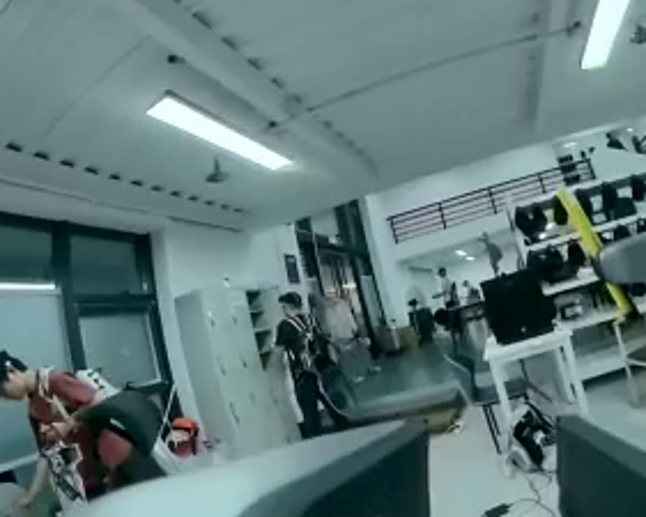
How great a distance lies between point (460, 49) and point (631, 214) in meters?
1.996

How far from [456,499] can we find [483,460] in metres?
0.428

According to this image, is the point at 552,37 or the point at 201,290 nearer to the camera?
the point at 552,37

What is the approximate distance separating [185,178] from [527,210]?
315.1cm

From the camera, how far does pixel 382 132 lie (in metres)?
3.139

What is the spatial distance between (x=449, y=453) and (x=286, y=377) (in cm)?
198.2

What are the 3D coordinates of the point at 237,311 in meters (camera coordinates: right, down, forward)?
(-0.833, 0.505, 3.624)

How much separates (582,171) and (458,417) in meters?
3.520

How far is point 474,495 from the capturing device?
1.731 meters

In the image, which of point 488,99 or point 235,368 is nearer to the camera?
point 488,99

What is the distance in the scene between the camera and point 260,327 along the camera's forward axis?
3.892 m

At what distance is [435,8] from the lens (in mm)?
1704

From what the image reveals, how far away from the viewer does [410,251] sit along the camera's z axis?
175.06 inches

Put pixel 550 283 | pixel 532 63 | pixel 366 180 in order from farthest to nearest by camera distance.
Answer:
pixel 366 180
pixel 550 283
pixel 532 63

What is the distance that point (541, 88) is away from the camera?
2.201 m

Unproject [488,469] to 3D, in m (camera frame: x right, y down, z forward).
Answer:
(0.951, 1.429, 1.910)

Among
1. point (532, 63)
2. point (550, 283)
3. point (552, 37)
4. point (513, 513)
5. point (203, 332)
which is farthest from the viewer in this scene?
point (203, 332)

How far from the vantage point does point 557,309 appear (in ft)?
8.266

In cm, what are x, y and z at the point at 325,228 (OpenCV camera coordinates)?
(2.3, -38.6, 472.0)

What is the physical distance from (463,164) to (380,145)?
2.909 ft

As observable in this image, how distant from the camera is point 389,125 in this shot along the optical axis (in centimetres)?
302.7

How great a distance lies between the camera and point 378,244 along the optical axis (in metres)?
4.551
